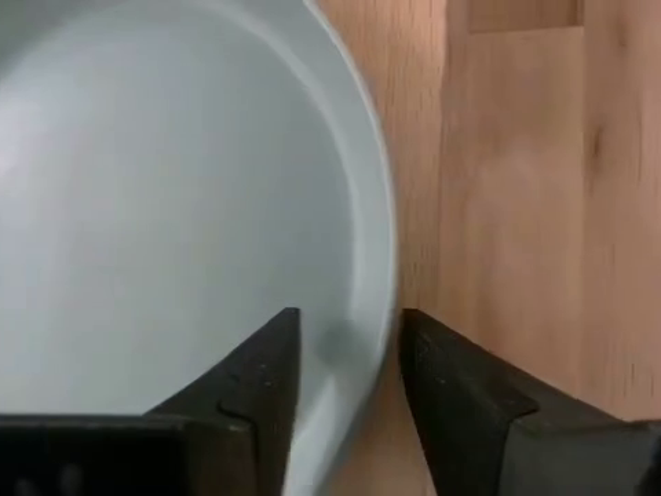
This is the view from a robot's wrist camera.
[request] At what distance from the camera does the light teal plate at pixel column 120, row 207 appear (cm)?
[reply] Around 14.2 cm.
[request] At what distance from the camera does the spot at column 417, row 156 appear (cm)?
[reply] Around 12.4 cm.
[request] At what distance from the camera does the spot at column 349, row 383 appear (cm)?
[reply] Around 11.8 cm.
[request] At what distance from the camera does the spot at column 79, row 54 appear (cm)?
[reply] Around 15.0 cm.
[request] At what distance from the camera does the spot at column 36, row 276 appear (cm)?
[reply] Around 14.6 cm.
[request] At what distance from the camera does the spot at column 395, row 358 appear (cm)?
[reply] Around 12.4 cm.
